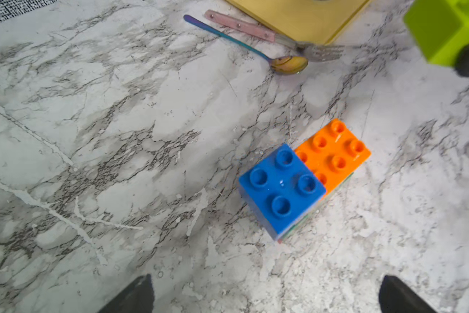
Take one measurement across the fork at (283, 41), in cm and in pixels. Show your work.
Real span ≈ 18.4 cm
Opposite edges: (217, 23), (340, 57)
Apparent span = √((340 - 217)² + (57 - 23)²) = 128 px
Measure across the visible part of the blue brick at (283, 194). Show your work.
Real span ≈ 2.9 cm
Opposite edges: (257, 164), (302, 217)
Apparent span = √((302 - 257)² + (217 - 164)²) = 70 px
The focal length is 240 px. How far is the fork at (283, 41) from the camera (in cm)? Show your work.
Depth = focal length · real span / apparent span = 240 · 18.4 / 128 = 34.5 cm
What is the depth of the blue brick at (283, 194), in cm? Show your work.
Depth = focal length · real span / apparent span = 240 · 2.9 / 70 = 9.9 cm
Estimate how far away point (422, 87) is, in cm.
33.1
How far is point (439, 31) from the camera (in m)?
0.091
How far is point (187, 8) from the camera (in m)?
0.362
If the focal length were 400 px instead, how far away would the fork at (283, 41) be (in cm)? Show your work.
Depth = focal length · real span / apparent span = 400 · 18.4 / 128 = 57.5 cm
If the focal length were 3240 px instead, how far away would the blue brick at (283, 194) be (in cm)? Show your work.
Depth = focal length · real span / apparent span = 3240 · 2.9 / 70 = 134.2 cm
